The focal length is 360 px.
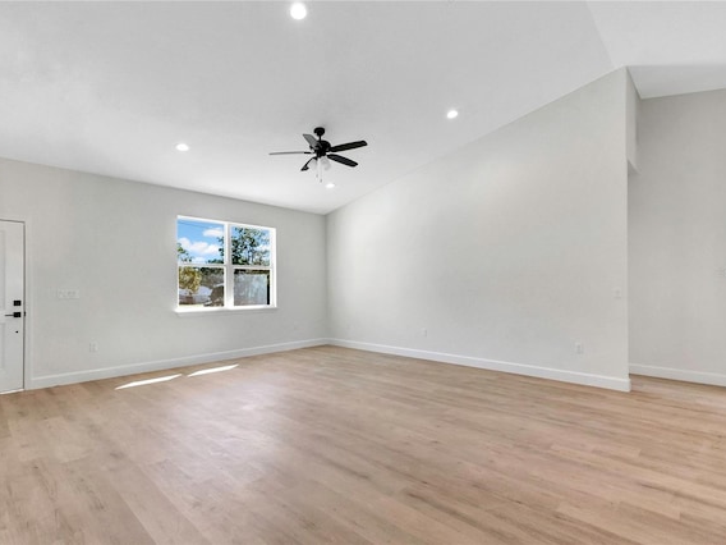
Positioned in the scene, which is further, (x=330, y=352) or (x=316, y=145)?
(x=330, y=352)

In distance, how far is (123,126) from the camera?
4.06 meters

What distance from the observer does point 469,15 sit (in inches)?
130

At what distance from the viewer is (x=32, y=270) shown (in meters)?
4.60

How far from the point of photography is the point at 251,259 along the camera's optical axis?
706 centimetres

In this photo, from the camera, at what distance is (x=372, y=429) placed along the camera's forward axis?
331cm

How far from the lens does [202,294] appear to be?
6.29 m

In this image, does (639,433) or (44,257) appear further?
(44,257)

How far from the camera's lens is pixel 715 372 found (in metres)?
4.83

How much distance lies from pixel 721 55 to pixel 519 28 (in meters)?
2.49

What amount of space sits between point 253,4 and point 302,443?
3528mm

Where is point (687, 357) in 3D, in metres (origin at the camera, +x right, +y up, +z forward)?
(4.38, -1.15, 5.02)

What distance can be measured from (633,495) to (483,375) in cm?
302

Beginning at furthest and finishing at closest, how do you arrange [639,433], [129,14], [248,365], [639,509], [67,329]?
[248,365] → [67,329] → [639,433] → [129,14] → [639,509]

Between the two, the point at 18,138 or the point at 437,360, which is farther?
the point at 437,360

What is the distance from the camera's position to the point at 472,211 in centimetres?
589

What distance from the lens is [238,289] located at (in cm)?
682

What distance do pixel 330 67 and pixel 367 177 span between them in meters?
2.96

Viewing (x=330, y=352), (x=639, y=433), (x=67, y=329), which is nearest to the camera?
(x=639, y=433)

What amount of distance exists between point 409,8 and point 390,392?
3.97 meters

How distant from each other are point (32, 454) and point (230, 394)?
1858 millimetres

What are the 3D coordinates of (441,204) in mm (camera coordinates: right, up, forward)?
(1338, 1168, 6237)

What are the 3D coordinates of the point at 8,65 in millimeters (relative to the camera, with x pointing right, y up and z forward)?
(-3000, 1746, 3010)
